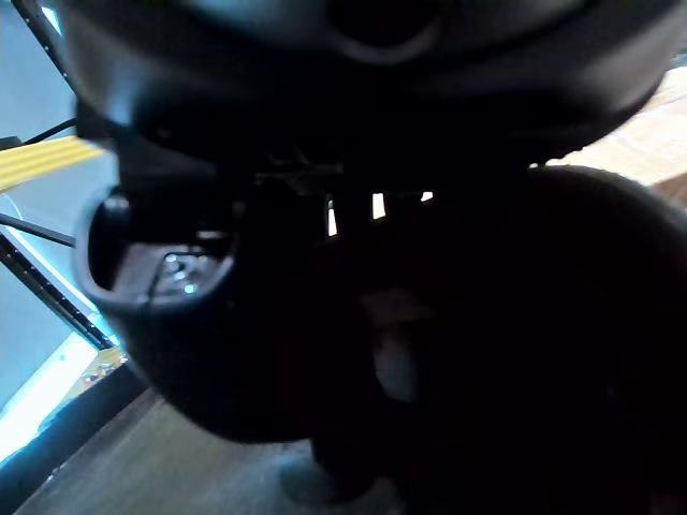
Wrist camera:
> i need the depth for the housing near x=536, y=343
(Unit: inches) Number only.
2.9
